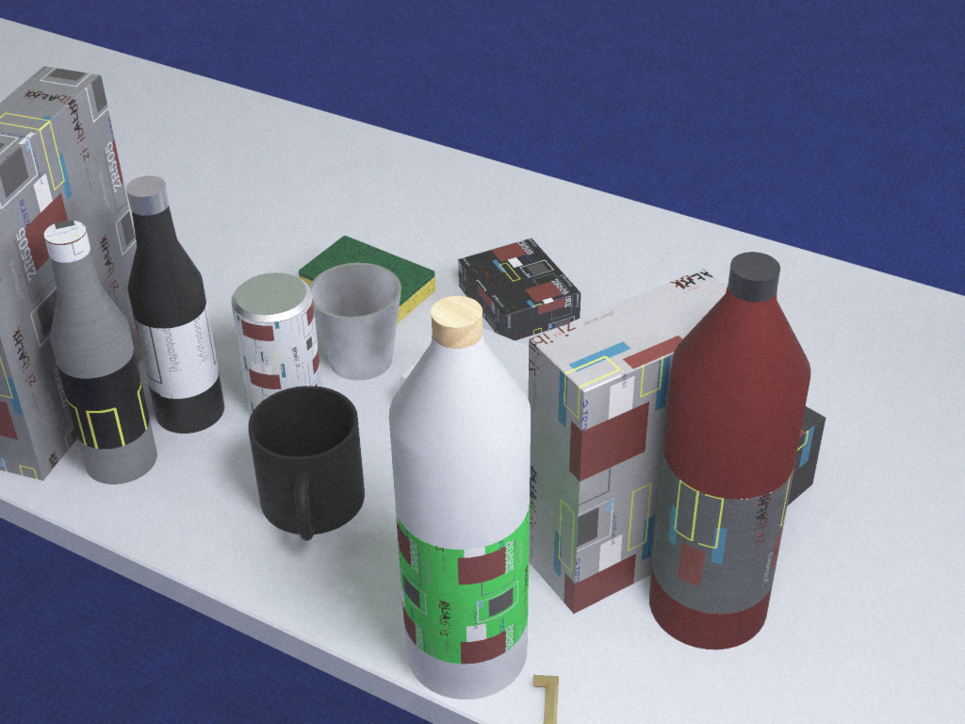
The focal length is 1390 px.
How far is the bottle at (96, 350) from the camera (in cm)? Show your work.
Actual span ≈ 5.8 cm
Opposite edges: (56, 361), (132, 342)
Span in the image = √((132 − 56)² + (361 − 342)²) = 78 px
Distance from the camera = focal length × actual span ÷ span in the image = 1390 × 5.8 ÷ 78 = 103.4 cm
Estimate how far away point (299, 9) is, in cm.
344.3
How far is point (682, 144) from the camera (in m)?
2.932
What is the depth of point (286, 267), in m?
1.375
